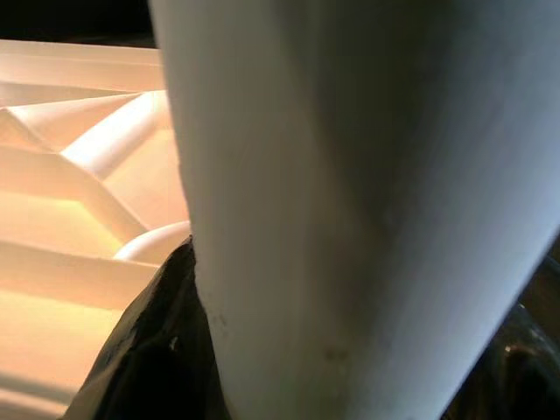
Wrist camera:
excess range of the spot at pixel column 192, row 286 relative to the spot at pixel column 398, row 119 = 2.4 cm
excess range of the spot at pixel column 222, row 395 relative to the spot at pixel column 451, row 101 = 2.2 cm
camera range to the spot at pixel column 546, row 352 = 5.7 cm
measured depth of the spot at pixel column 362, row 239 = 4.9 cm
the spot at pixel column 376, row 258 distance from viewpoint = 5.0 cm
